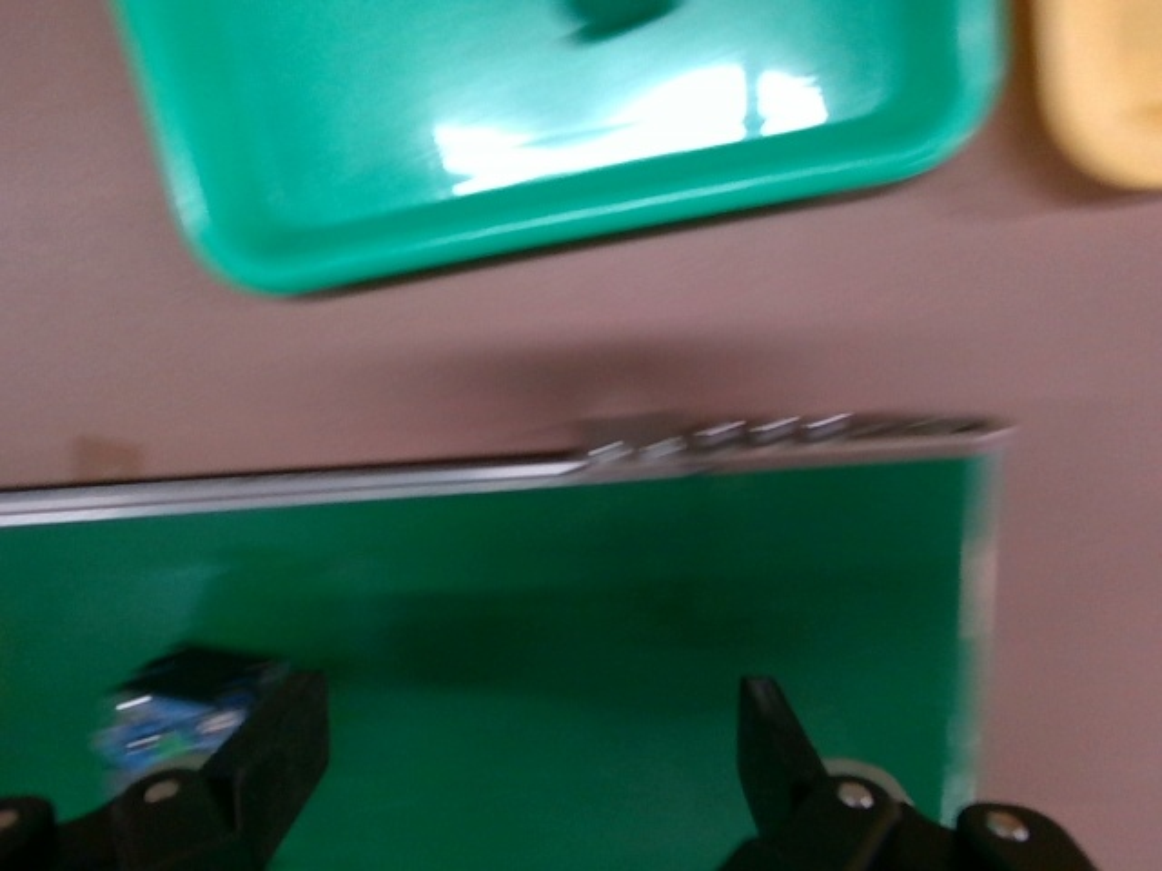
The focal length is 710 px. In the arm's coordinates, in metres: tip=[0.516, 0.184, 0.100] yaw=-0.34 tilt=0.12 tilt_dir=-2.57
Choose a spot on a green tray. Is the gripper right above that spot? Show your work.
Green tray: at (349, 140)
Going straight down, the gripper lands at: (556, 620)
Offset right in the image ≈ -0.074 m
Offset up in the image ≈ 0.143 m
Image right, in the arm's axes = (cos(yaw), sin(yaw)) = (cos(-0.34), sin(-0.34)) = (0.943, -0.333)
Image up, in the arm's axes = (-sin(yaw), cos(yaw)) = (0.333, 0.943)
Move = offset right · image right + offset up · image up = -0.074 · (0.943, -0.333) + 0.143 · (0.333, 0.943) = (-0.022, 0.159) m
Goal = tip + move = (0.516, 0.184) + (-0.022, 0.159) = (0.494, 0.343) m
Length of the move = √((-0.022)² + 0.159²) = 0.161 m
Lined up (within 0.02 m)? 0.161 ≥ 0.02, so no
